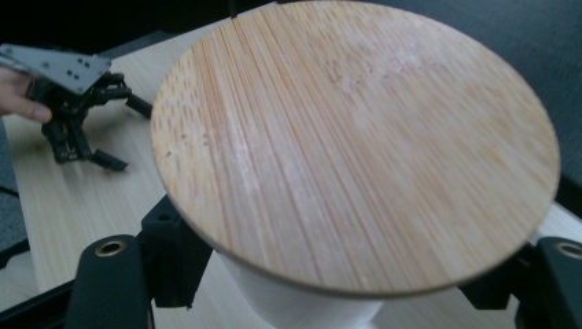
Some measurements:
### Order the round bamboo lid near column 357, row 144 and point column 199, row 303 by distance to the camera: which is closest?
the round bamboo lid near column 357, row 144

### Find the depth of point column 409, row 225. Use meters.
~0.061 m

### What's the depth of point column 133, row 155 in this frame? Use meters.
~0.395 m

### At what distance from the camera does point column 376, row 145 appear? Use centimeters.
~7.2 cm

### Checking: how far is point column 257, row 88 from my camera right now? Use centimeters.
~8.3 cm

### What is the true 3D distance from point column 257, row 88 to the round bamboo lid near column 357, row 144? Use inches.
~1.3 in

